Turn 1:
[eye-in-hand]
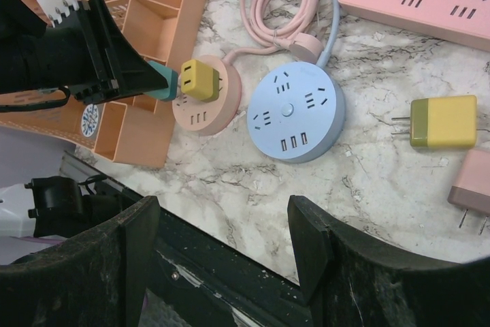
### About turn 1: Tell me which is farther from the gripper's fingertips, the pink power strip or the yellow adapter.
the pink power strip

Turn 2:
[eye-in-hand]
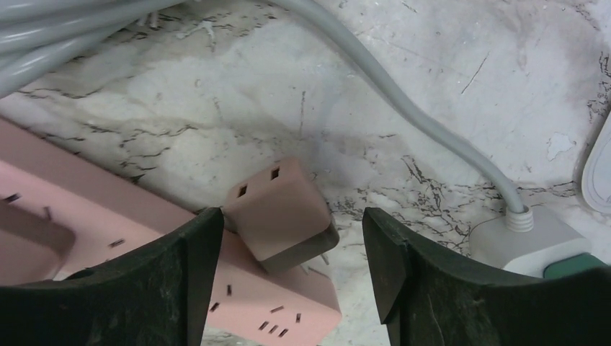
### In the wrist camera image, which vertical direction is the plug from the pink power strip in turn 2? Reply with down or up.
up

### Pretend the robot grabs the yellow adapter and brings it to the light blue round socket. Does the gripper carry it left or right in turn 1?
left

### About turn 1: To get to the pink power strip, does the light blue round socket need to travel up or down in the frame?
up

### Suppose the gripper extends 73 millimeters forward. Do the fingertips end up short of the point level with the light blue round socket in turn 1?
yes

